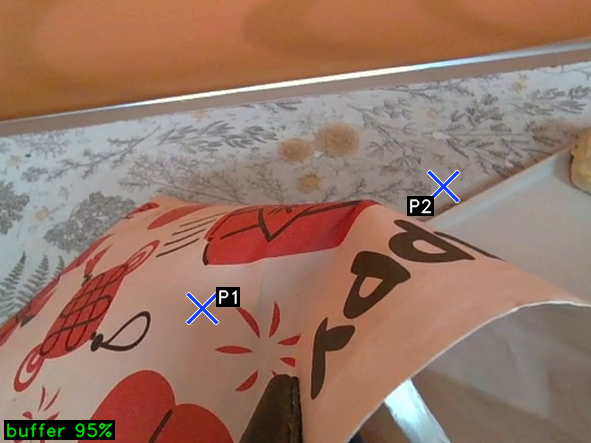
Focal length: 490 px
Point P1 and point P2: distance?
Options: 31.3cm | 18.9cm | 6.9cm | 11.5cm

31.3cm

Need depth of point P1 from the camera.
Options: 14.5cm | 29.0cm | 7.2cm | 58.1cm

14.5cm

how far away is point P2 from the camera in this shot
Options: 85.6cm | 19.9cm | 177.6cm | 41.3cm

41.3cm

